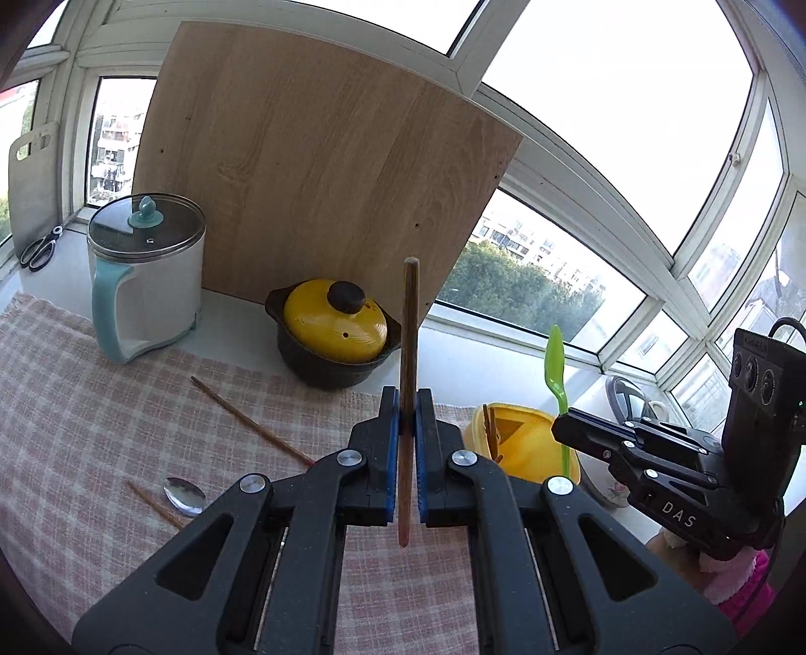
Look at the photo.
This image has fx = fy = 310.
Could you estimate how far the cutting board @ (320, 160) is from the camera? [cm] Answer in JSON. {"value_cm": 37.3}
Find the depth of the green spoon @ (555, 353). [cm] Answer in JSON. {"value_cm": 16.7}
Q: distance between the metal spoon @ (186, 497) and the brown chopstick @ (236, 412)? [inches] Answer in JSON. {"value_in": 4.9}
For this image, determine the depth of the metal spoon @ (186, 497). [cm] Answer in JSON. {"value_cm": 21.3}
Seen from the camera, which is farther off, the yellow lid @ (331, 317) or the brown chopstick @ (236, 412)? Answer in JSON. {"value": "yellow lid"}
